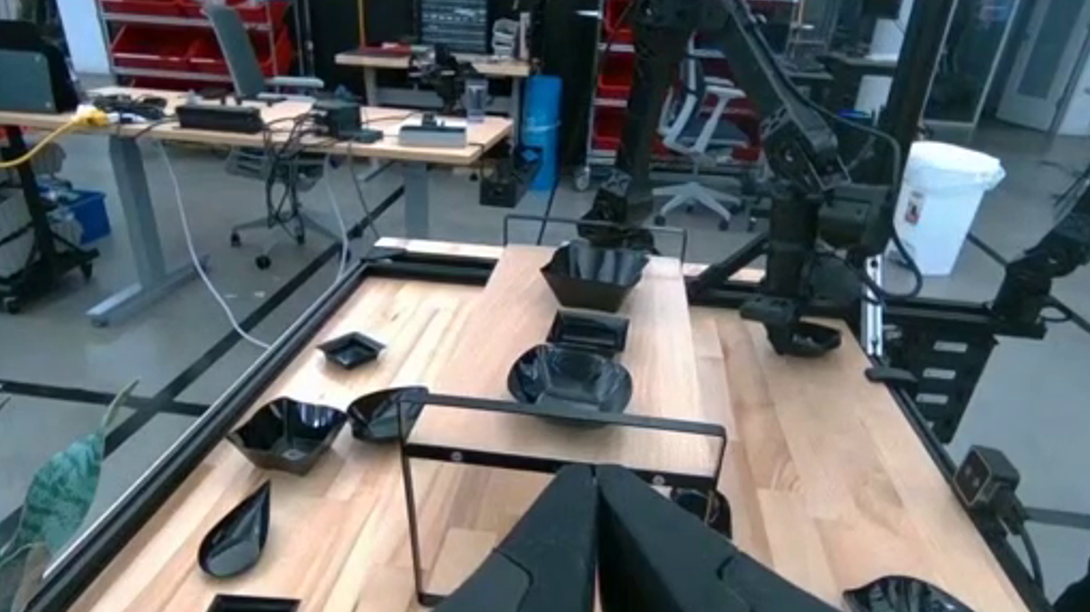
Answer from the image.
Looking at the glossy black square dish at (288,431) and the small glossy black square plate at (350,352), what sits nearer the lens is the glossy black square dish.
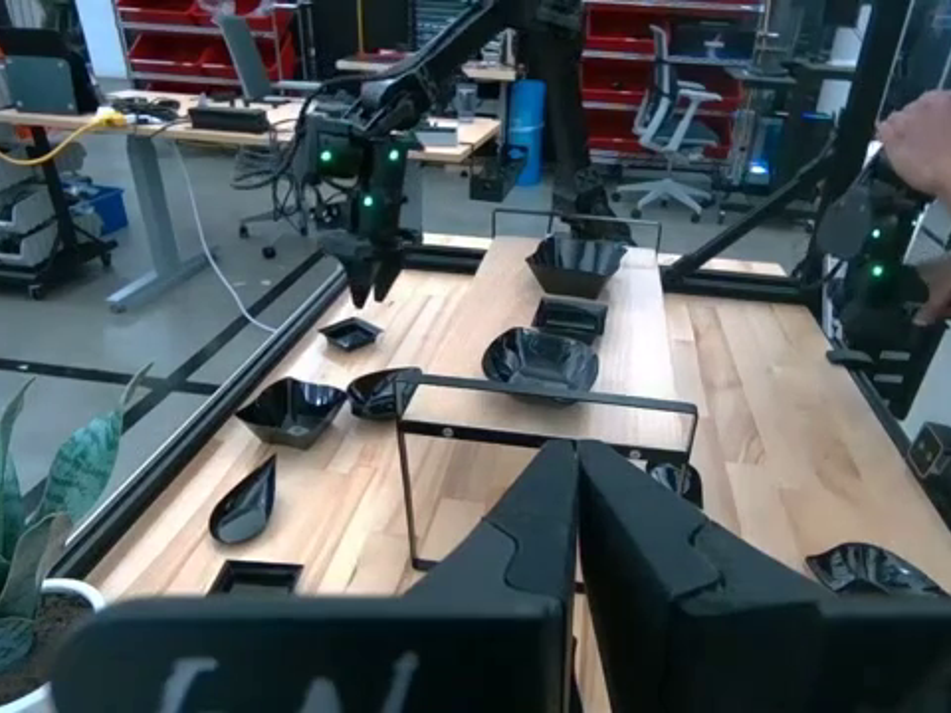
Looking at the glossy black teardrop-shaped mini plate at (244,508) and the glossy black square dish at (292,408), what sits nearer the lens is the glossy black teardrop-shaped mini plate.
